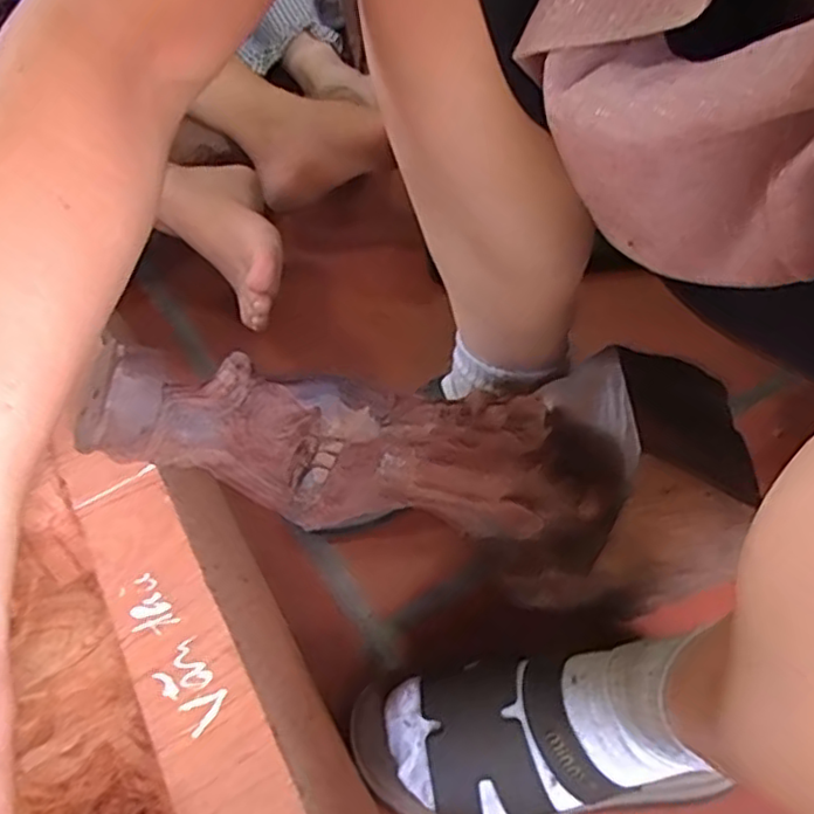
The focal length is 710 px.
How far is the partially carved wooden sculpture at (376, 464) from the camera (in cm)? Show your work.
Endpoints: (76, 447), (752, 464)
Physical size ~ 35.6 cm
Apparent size = sqrt((752 - 76)**2 + (464 - 447)**2) = 676 px
Depth = focal length * physical size / apparent size = 710 * 35.6 / 676 = 37.4 cm
